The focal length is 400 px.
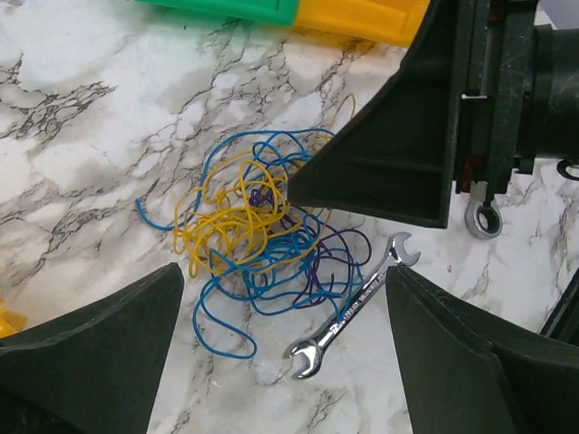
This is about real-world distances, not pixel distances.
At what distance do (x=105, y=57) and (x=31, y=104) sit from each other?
0.060 meters

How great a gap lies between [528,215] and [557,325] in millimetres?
111

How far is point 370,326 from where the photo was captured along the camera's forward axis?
0.978ft

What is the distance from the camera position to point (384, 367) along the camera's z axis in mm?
292

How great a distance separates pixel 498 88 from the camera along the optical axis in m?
0.150

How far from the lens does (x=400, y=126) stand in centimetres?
16.8

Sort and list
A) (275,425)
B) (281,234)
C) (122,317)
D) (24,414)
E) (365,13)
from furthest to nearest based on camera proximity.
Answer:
(365,13), (281,234), (275,425), (122,317), (24,414)

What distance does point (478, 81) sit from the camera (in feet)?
0.461

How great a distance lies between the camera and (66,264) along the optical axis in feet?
0.786

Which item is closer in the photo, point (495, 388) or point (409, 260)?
point (495, 388)

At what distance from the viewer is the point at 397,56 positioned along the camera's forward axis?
15.75 inches

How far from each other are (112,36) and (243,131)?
0.115 metres

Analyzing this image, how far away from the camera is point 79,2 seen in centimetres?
29.4

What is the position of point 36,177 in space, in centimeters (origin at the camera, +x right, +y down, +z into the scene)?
(-15.6, -2.4, 24.8)

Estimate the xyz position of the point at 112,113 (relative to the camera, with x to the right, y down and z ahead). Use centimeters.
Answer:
(-12.2, -7.1, 27.8)

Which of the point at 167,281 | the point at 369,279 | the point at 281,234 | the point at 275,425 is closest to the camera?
the point at 167,281

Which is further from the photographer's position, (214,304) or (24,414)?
(214,304)

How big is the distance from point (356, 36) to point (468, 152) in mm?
229

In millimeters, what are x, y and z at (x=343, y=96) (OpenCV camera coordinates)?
(49, -108, 358)

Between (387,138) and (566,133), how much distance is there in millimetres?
72

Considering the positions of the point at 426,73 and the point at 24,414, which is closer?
the point at 24,414

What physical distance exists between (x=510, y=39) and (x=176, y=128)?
219 mm

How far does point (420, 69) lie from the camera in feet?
0.499
